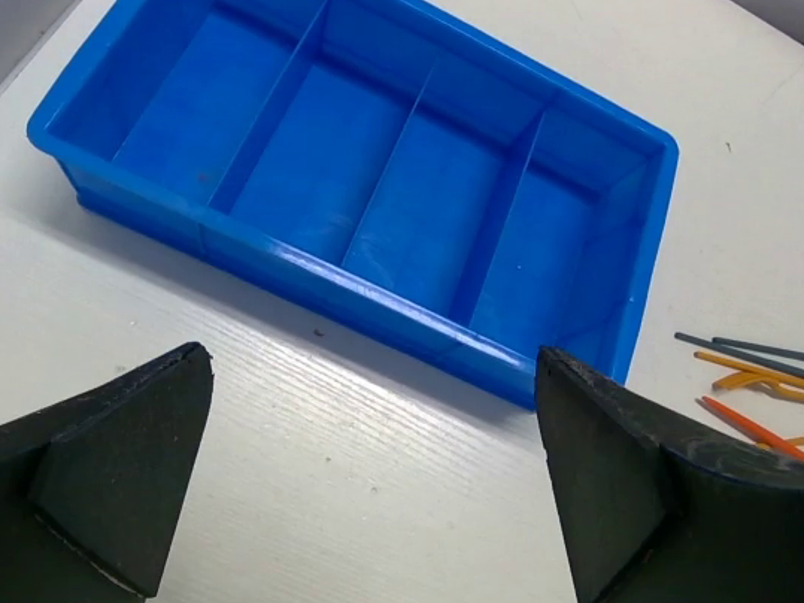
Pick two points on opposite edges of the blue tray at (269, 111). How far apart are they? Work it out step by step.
True span ≈ 34.5 cm
Opposite edges: (97, 28), (650, 280)
Span in the image = √((650 − 97)² + (280 − 28)²) = 608 px
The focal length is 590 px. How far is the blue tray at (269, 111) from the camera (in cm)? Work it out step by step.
Distance from the camera = focal length × true span ÷ span in the image = 590 × 34.5 ÷ 608 = 33.5 cm
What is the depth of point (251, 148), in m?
0.363
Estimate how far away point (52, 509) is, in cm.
8.2
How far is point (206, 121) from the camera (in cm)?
39.4
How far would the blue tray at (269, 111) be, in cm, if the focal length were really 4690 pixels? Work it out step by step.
Distance from the camera = focal length × true span ÷ span in the image = 4690 × 34.5 ÷ 608 = 266.1 cm
